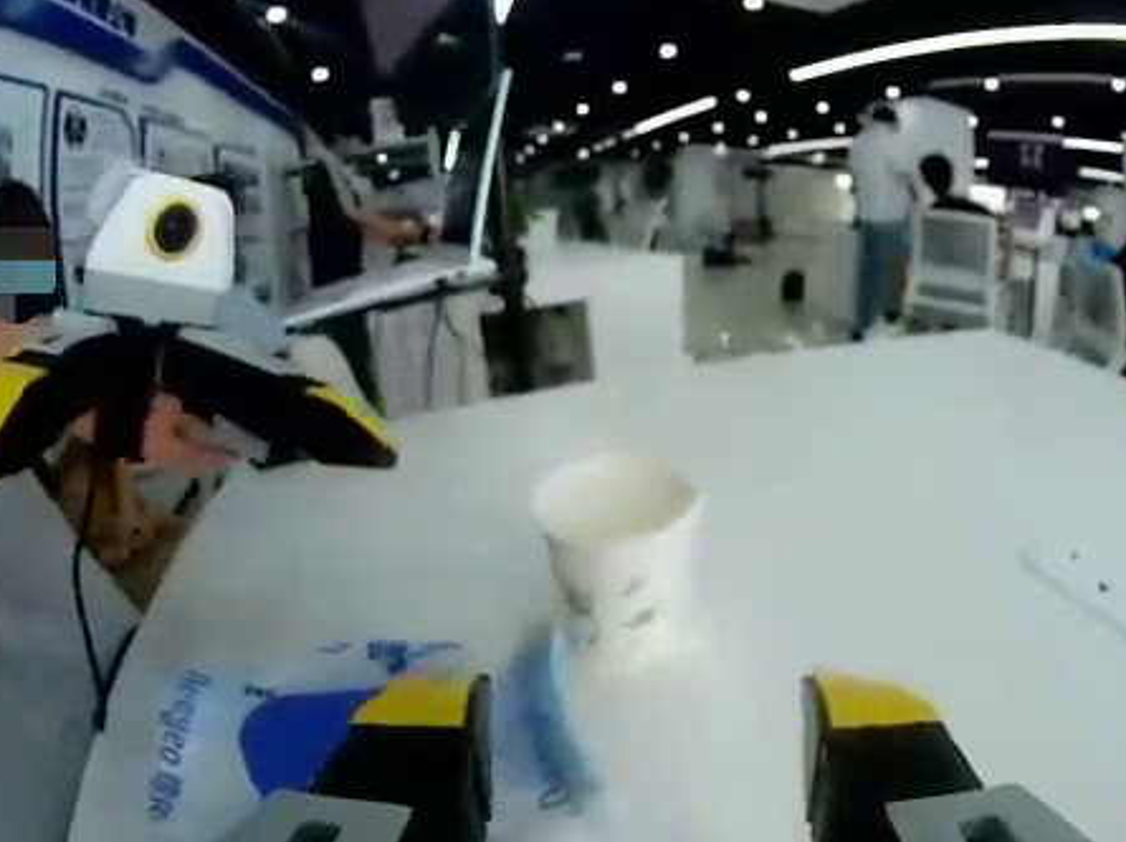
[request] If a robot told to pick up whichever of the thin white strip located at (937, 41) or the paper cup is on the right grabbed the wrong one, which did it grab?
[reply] the paper cup
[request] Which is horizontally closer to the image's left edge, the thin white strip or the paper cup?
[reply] the paper cup
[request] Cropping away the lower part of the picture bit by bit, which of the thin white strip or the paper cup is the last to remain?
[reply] the thin white strip
